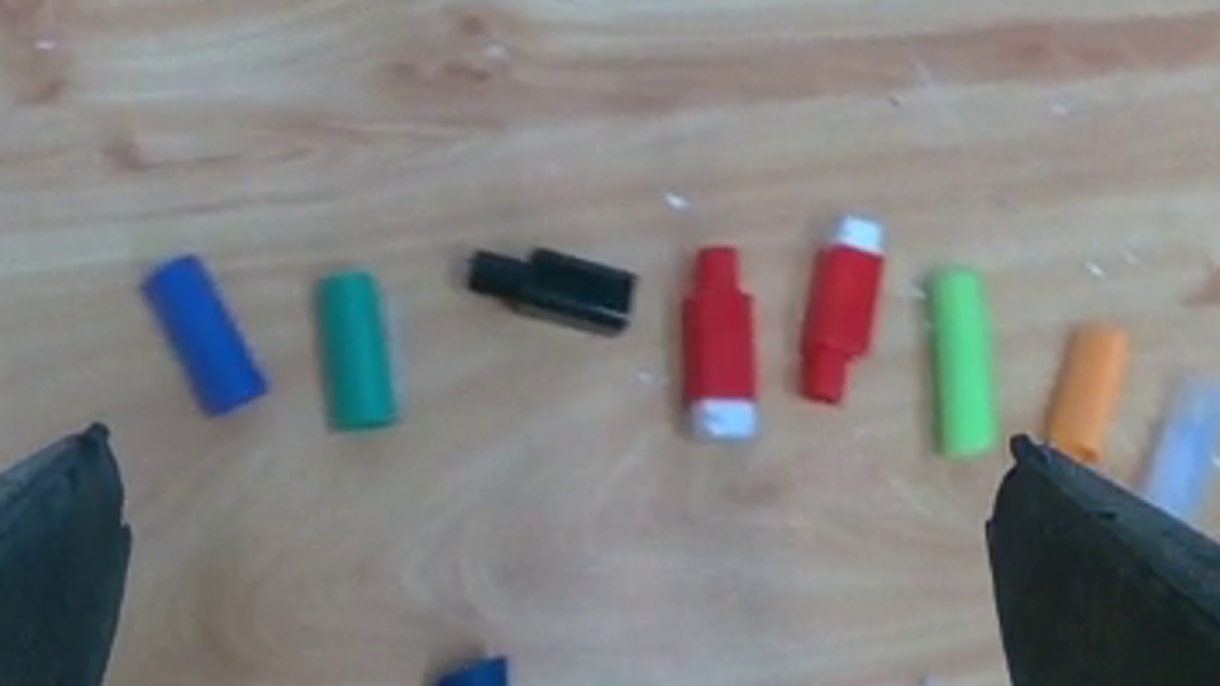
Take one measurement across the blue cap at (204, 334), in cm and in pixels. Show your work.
Physical span ≈ 3.0 cm
Edge pixels: (169, 264), (240, 406)
Span in pixels = √((240 - 169)² + (406 - 264)²) = 159 px
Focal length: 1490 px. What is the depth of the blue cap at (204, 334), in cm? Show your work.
Depth = focal length × physical span / span in pixels = 1490 × 3.0 / 159 = 28.1 cm
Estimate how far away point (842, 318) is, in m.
0.321
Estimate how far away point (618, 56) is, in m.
0.331
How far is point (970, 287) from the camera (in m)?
0.334
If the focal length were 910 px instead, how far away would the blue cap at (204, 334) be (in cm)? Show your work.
Depth = focal length × physical span / span in pixels = 910 × 3.0 / 159 = 17.2 cm
